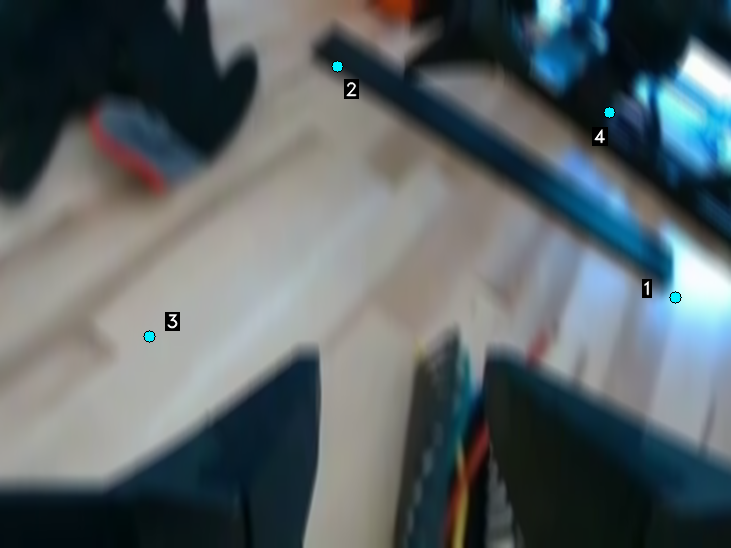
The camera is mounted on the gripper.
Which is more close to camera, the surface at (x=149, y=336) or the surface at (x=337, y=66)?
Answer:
the surface at (x=149, y=336)
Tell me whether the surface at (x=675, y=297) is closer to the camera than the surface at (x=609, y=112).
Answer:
yes
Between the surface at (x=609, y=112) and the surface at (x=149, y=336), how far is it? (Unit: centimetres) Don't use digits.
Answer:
fifty-six centimetres
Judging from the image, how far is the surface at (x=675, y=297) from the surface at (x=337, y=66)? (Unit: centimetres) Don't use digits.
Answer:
thirty-seven centimetres
